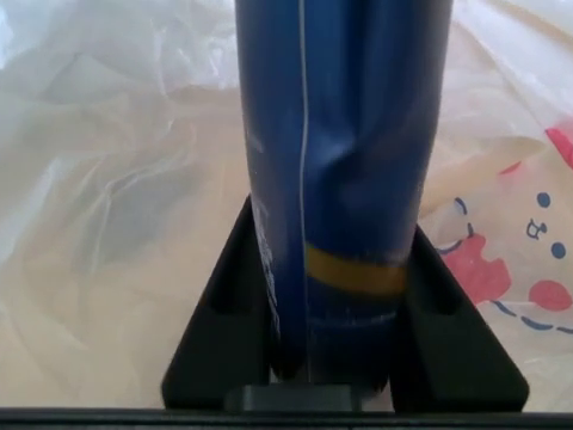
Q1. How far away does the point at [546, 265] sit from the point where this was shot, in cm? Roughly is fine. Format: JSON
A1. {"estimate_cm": 17}

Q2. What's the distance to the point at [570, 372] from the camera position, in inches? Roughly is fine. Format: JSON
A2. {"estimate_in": 5}

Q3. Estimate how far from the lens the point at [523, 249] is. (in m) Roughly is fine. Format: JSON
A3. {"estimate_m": 0.17}

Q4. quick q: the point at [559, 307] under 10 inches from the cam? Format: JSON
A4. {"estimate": true}

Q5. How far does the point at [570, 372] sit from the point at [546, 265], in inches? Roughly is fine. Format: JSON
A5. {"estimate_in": 2}

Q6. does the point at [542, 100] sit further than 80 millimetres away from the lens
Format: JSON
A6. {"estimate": true}

